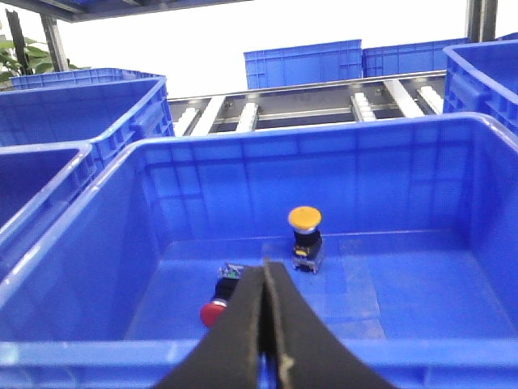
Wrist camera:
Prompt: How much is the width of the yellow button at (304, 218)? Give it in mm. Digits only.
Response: 39

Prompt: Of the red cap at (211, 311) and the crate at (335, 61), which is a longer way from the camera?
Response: crate

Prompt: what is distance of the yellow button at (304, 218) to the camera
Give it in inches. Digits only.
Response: 18.3

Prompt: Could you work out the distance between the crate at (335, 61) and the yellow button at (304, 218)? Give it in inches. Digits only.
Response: 44.7

